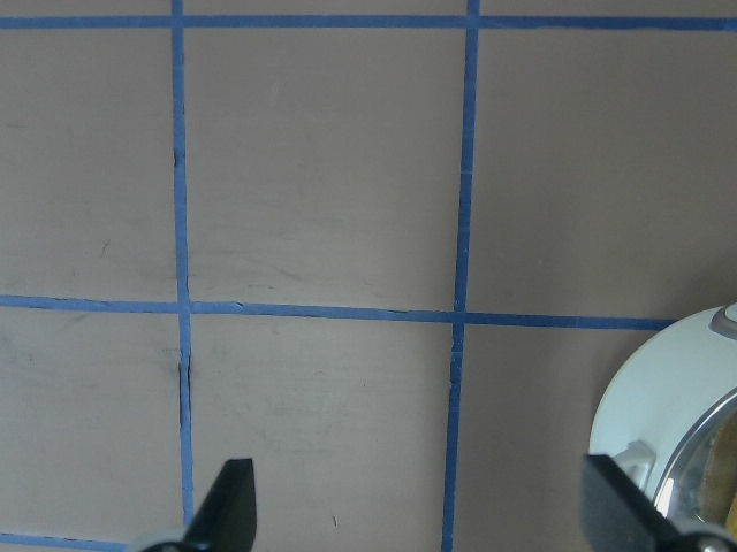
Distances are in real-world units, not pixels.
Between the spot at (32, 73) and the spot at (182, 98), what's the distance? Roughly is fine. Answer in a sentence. Between the spot at (32, 73) and the spot at (182, 98), the distance is 132 mm.
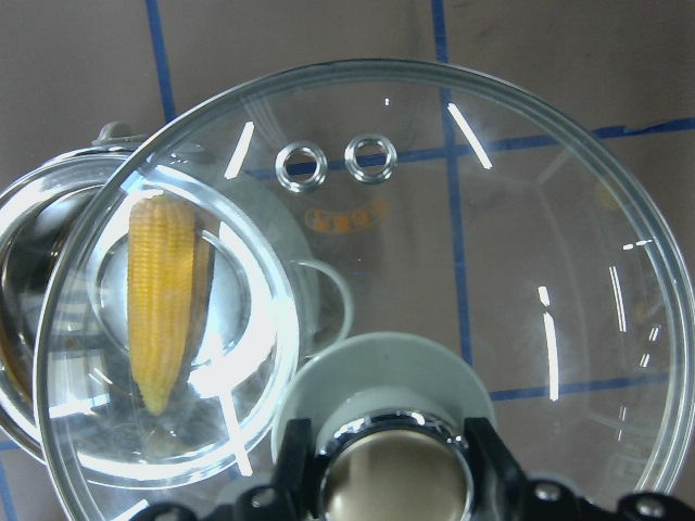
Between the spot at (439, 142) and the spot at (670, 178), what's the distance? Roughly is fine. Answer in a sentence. Between the spot at (439, 142) and the spot at (670, 178), the distance is 215 mm.
